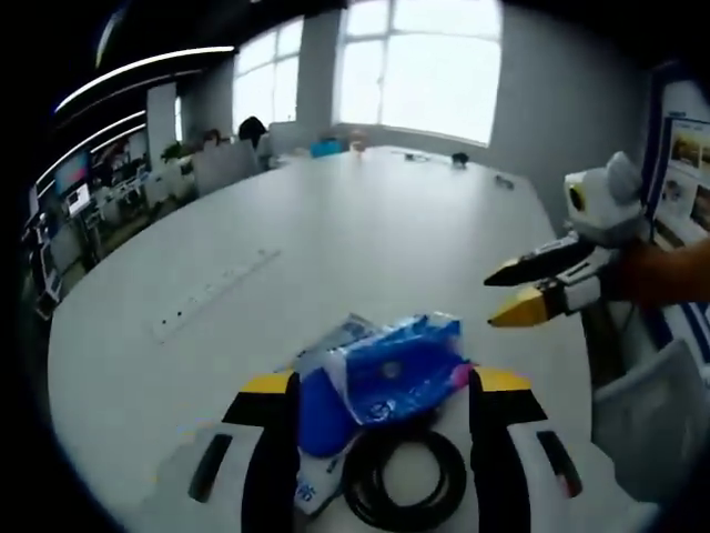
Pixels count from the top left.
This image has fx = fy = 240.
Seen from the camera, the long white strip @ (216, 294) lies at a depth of 31.5 centimeters.
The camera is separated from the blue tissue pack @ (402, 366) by 20.5 centimeters.
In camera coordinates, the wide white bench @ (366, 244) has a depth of 45.4 centimeters.
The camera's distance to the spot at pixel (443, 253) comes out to 44.9 centimeters.
